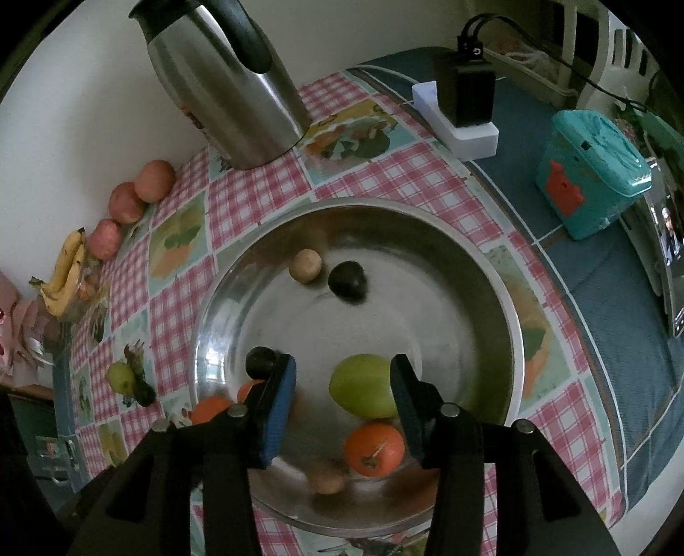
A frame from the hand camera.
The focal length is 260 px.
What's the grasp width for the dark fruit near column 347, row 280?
2.7 cm
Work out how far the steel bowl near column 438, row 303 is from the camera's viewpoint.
16.7 cm
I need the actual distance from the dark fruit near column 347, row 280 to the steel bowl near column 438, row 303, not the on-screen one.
6.3 cm
